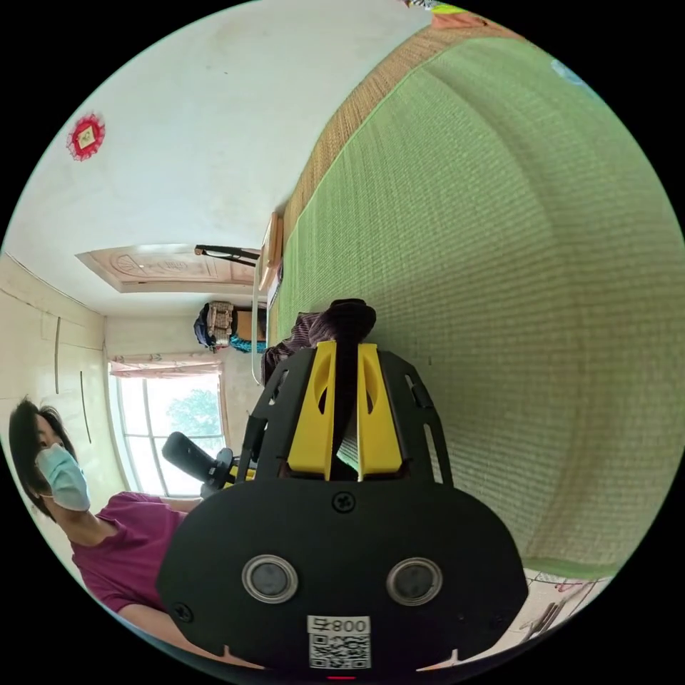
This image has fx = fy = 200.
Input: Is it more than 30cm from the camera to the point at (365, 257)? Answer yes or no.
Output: Yes
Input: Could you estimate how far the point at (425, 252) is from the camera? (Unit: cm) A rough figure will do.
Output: 27
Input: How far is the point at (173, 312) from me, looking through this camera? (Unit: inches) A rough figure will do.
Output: 121
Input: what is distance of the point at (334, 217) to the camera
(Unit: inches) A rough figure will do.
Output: 21
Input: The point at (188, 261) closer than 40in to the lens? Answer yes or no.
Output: No
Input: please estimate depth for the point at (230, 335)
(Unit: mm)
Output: 3019
